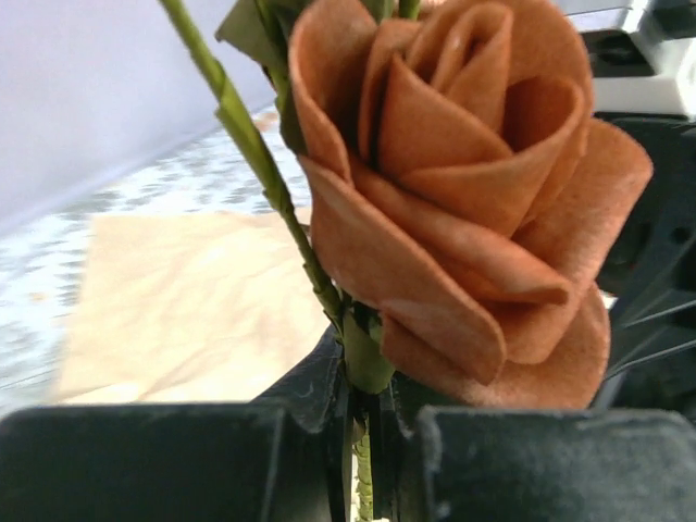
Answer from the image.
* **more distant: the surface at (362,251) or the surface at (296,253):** The surface at (296,253).
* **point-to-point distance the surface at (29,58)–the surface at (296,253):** 37.5cm.
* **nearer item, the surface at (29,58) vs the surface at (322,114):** The surface at (322,114).
